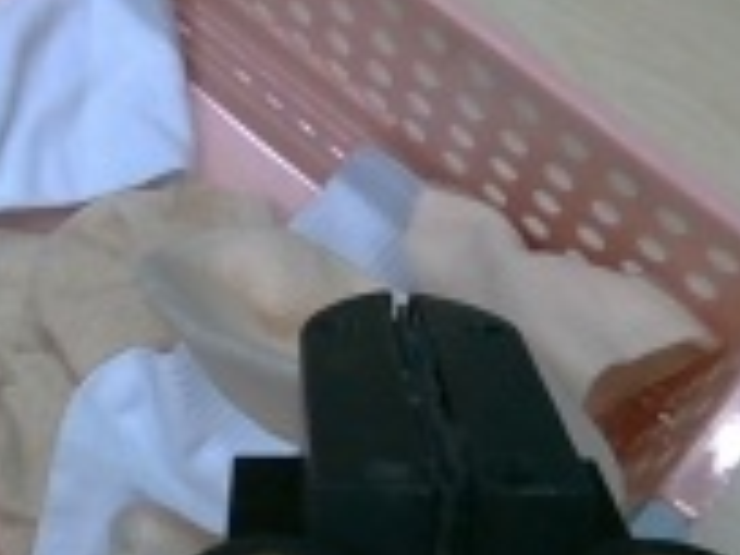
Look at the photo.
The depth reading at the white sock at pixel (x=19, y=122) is 345 mm.
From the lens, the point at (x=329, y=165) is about 363 mm away.
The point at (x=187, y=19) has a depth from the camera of 379 mm.
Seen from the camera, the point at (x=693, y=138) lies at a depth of 375 mm.
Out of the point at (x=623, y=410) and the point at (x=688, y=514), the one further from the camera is the point at (x=623, y=410).
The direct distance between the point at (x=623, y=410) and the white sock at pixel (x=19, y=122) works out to 191 mm.
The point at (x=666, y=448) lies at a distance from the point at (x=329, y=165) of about 140 mm.
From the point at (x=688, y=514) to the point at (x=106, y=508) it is 146 mm.
